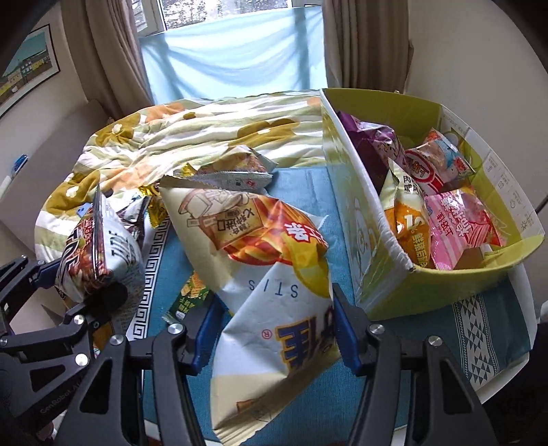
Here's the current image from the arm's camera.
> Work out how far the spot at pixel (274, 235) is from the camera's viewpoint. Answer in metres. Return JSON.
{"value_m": 0.099}
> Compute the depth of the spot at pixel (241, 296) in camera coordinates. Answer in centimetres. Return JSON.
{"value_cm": 8.9}
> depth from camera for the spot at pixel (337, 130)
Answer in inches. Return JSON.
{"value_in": 7.2}
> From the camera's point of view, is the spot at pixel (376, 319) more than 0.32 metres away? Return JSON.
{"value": false}
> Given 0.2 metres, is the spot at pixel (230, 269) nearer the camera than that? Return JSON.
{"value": true}
